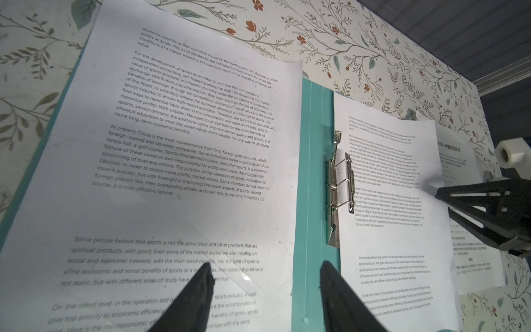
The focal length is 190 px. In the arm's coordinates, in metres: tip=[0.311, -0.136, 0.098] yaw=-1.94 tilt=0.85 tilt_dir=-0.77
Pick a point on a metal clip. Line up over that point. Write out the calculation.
Metal clip: pixel (332, 223)
Where the gripper would land: (225, 254)
Error right in the picture ≈ 0.124 m
Error up in the picture ≈ 0.026 m
Picture right, in the arm's axes = (cos(yaw), sin(yaw)) = (cos(-1.94), sin(-1.94)) = (-0.361, -0.933)
Picture up, in the arm's axes = (-sin(yaw), cos(yaw)) = (0.933, -0.361)
Move = error right × picture right + error up × picture up = 0.124 × (-0.361, -0.933) + 0.026 × (0.933, -0.361) = (-0.021, -0.125) m
Target = tip + move = (0.311, -0.136) + (-0.021, -0.125) = (0.290, -0.261) m
Length of the move = √((-0.021)² + (-0.125)²) = 0.127 m
Already lined up (within 0.02 m)? 0.127 ≥ 0.02, so no
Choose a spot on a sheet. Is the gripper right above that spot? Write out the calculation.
Sheet: pixel (163, 187)
Where the gripper would land: (225, 254)
Error right in the picture ≈ -0.057 m
Error up in the picture ≈ 0.052 m
Picture right, in the arm's axes = (cos(yaw), sin(yaw)) = (cos(-1.94), sin(-1.94)) = (-0.361, -0.933)
Picture up, in the arm's axes = (-sin(yaw), cos(yaw)) = (0.933, -0.361)
Move = error right × picture right + error up × picture up = -0.057 × (-0.361, -0.933) + 0.052 × (0.933, -0.361) = (0.069, 0.034) m
Target = tip + move = (0.311, -0.136) + (0.069, 0.034) = (0.380, -0.102) m
Length of the move = √(0.069² + 0.034²) = 0.077 m
Lined up (within 0.02 m)? 0.077 ≥ 0.02, so no
